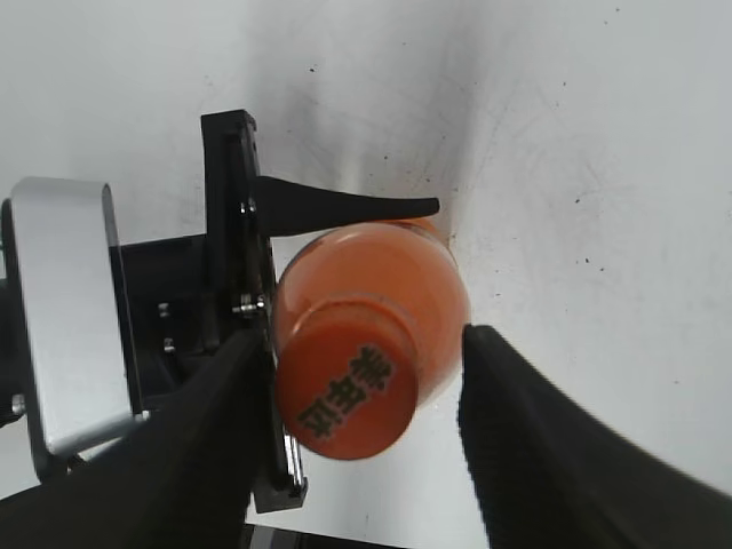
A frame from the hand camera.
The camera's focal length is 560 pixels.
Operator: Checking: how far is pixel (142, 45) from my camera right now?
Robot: 355 mm
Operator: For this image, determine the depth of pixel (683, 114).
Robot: 312 mm
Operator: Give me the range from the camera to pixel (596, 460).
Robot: 72 mm
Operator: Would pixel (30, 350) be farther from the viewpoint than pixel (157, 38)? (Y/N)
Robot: N
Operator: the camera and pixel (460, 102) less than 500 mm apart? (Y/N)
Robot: Y
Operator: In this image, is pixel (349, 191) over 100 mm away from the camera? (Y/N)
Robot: Y
